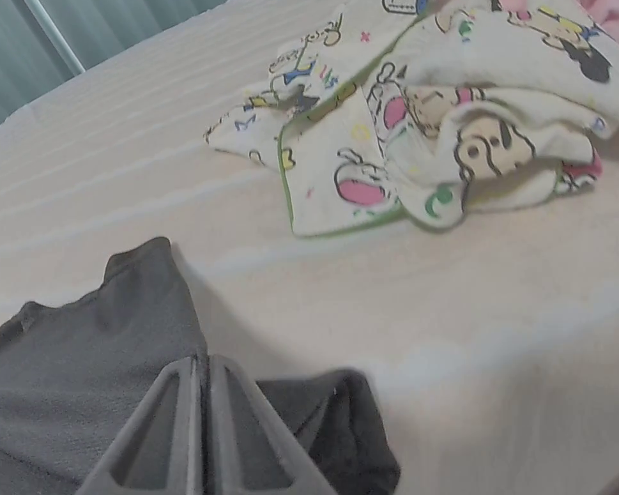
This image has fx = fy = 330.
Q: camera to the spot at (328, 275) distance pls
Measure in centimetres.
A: about 17.3 centimetres
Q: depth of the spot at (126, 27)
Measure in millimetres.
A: about 1056 millimetres
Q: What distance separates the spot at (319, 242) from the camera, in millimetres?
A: about 187 millimetres
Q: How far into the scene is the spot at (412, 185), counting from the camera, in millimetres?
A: about 166 millimetres
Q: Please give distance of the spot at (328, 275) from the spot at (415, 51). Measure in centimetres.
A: about 13.7 centimetres
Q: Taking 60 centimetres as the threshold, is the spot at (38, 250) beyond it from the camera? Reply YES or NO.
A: NO
